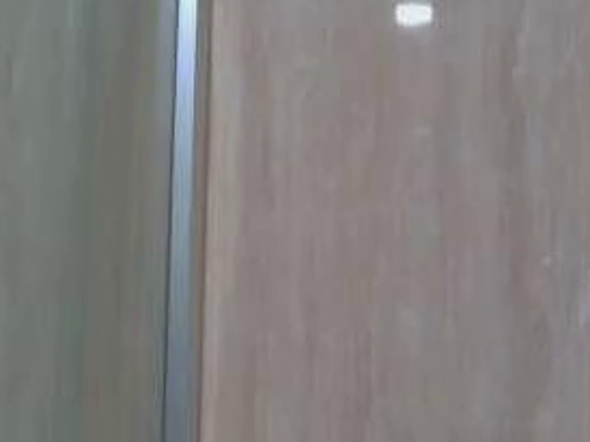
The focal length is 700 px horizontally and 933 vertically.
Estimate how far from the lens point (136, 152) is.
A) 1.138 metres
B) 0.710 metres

B)

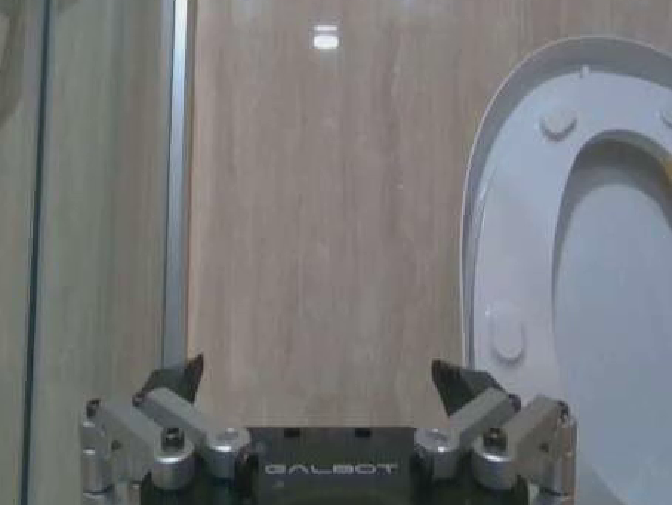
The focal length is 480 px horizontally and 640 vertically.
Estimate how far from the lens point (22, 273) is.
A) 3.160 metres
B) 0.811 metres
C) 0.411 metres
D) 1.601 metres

C)

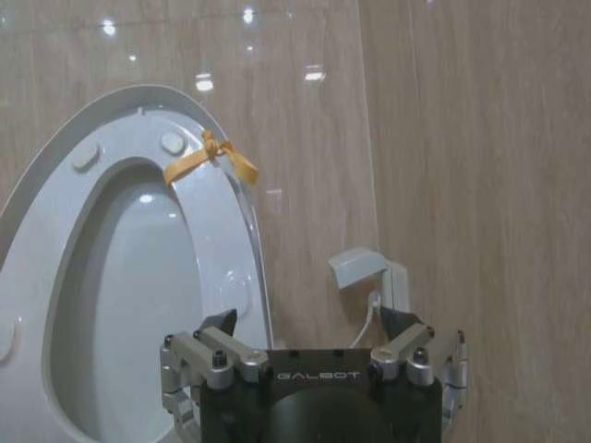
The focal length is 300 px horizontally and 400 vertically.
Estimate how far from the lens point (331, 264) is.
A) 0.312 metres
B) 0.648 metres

B)

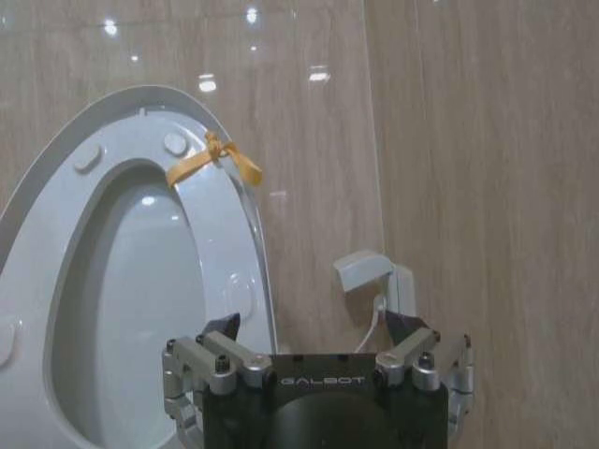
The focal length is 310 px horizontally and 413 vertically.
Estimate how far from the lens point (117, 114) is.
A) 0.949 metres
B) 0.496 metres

B)

